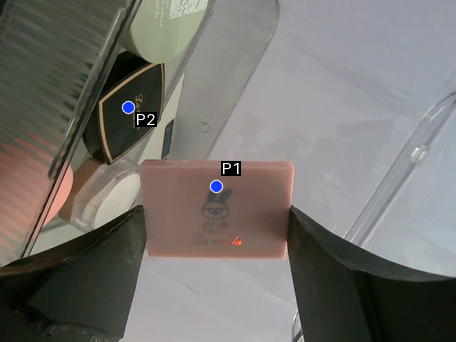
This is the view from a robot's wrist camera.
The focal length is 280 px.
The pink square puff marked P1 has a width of 7 cm.
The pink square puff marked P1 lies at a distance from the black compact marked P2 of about 9 cm.
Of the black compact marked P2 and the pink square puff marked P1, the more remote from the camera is the black compact.
